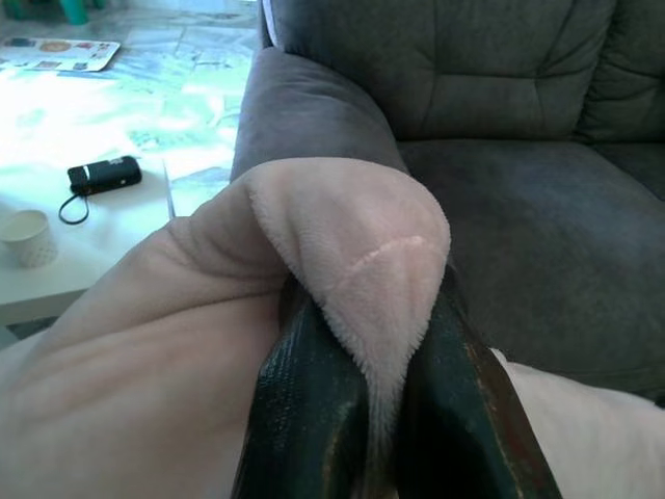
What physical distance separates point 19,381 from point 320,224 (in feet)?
0.291

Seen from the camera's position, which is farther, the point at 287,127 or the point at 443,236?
the point at 287,127

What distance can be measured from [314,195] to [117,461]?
0.072m

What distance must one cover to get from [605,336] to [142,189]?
813mm

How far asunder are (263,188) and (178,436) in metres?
0.059

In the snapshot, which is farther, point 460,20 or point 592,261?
point 460,20

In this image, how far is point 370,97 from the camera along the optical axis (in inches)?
31.28

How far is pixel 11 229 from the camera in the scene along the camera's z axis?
617mm

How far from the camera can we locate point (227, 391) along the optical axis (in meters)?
0.099

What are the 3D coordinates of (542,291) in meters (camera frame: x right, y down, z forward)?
(0.280, 0.059, 0.571)

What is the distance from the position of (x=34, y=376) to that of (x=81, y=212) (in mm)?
753

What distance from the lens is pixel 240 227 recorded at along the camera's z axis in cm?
9.5

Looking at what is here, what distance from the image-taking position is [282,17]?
2.460 ft

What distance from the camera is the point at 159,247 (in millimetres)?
113

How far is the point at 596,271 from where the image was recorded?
59.9 cm

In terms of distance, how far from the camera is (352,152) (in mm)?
540

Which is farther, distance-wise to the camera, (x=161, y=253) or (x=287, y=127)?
(x=287, y=127)

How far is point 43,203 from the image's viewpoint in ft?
2.464

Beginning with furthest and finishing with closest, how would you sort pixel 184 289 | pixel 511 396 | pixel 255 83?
pixel 255 83
pixel 184 289
pixel 511 396

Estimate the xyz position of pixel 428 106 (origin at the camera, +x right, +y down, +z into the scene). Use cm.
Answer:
(18.0, -28.0, 82.8)

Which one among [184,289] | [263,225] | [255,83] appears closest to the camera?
[263,225]

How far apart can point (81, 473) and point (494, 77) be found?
0.914 m

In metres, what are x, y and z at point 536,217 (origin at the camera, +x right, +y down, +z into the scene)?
(0.317, -0.049, 0.667)
